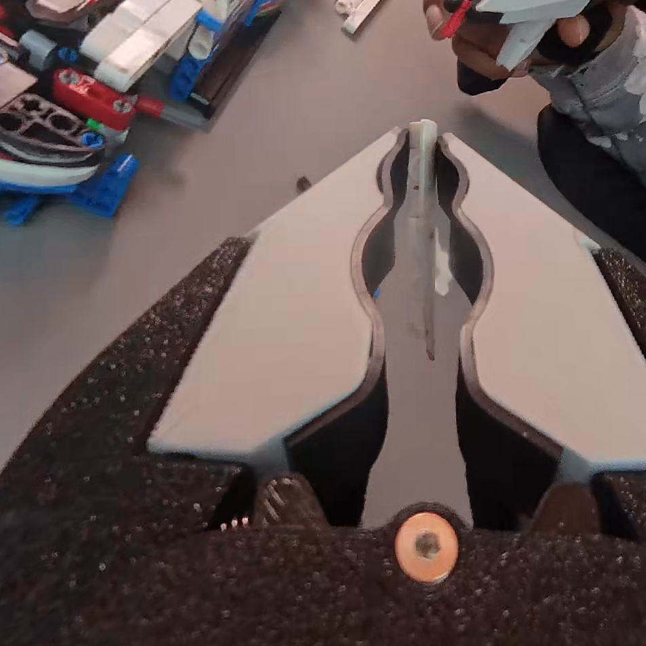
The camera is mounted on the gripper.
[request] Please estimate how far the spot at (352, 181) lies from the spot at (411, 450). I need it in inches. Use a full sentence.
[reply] The distance from the spot at (352, 181) to the spot at (411, 450) is 4.9 inches.
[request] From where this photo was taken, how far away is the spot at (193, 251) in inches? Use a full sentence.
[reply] In camera coordinates, the spot at (193, 251) has a depth of 7.8 inches.
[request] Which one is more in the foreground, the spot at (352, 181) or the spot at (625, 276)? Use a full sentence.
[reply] Depth-wise, of the spot at (352, 181) and the spot at (625, 276), the nearer is the spot at (625, 276).
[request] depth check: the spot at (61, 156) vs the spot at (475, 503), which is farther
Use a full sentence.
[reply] Of the spot at (61, 156) and the spot at (475, 503), the one farther from the camera is the spot at (475, 503).
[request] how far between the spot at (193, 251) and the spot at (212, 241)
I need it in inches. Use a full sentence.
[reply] In the real scene, the spot at (193, 251) and the spot at (212, 241) are separated by 0.3 inches, point to point.
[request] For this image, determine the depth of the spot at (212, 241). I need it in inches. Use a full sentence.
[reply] The spot at (212, 241) has a depth from the camera of 8.0 inches.
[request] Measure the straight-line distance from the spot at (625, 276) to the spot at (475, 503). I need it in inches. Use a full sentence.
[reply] The spot at (475, 503) lies at a distance from the spot at (625, 276) of about 5.7 inches.
